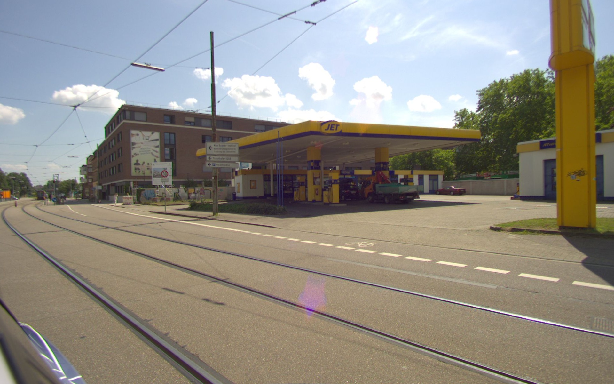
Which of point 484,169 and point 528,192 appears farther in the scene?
point 484,169

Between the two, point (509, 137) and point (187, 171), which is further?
point (187, 171)

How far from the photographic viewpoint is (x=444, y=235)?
9906mm

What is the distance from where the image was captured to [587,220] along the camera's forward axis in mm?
8799

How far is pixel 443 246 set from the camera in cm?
824

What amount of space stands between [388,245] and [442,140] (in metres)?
17.8

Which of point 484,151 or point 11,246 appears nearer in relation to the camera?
point 11,246

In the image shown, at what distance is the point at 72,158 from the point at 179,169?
20345 mm

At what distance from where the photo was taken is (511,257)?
259 inches

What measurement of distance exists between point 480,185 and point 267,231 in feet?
131

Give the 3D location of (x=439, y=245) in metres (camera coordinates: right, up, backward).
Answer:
(3.63, -1.41, -8.43)

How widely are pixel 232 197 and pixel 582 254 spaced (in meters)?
33.9

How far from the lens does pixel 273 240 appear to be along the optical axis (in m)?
9.85

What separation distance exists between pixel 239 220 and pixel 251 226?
2625 mm

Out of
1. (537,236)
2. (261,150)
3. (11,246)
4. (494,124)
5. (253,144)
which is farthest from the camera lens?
(494,124)

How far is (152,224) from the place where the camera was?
53.8 ft

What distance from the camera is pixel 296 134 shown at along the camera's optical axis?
2053 centimetres

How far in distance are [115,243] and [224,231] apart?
3.78 m

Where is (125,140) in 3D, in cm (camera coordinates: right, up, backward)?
(-3244, 899, -5868)

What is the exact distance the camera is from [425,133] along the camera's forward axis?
2296 cm

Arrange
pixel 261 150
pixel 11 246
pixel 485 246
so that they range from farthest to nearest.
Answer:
pixel 261 150 > pixel 11 246 > pixel 485 246

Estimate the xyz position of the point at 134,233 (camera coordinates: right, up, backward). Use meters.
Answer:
(-6.60, -1.62, -12.57)

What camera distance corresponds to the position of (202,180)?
218 ft
